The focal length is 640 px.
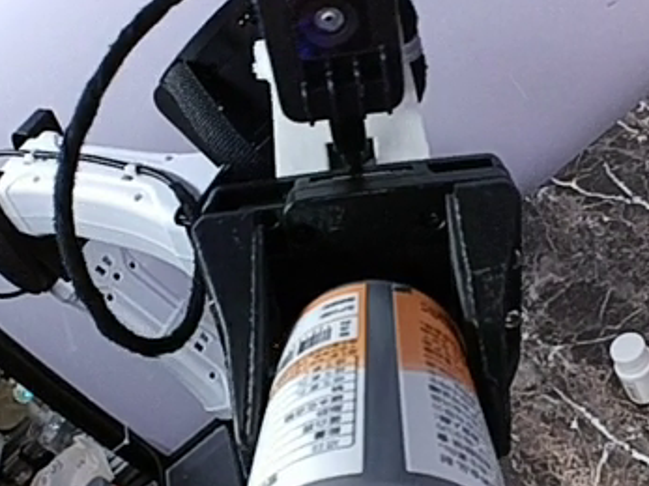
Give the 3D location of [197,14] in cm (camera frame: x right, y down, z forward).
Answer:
(-13.6, -24.3, 64.4)

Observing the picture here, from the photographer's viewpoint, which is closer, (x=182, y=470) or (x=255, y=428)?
(x=255, y=428)

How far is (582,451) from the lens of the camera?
1.534ft

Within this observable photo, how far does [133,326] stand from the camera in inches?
20.06

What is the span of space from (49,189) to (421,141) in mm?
280

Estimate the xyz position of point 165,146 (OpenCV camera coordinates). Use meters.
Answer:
(-0.175, -0.107, 0.688)

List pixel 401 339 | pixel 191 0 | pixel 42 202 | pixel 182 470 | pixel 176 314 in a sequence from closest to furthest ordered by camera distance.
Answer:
pixel 401 339, pixel 42 202, pixel 176 314, pixel 191 0, pixel 182 470

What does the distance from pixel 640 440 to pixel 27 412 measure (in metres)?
1.080

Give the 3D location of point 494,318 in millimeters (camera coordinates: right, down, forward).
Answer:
(42, 18, 153)

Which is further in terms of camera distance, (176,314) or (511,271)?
(176,314)

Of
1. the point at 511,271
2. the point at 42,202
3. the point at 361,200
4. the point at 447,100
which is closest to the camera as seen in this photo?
the point at 511,271

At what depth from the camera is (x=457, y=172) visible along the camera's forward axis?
0.634 feet

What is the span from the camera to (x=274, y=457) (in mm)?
107

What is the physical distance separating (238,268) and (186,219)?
0.174 meters

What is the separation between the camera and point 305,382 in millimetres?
124

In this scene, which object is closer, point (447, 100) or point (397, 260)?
point (397, 260)

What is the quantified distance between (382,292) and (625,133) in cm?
67.9

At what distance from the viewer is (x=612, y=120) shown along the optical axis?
81.0 cm

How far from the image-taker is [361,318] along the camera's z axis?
141mm

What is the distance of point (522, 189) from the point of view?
81.9 centimetres

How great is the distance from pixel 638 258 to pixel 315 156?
0.478 meters

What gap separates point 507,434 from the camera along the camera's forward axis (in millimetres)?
141

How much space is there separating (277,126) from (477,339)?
9.9 centimetres
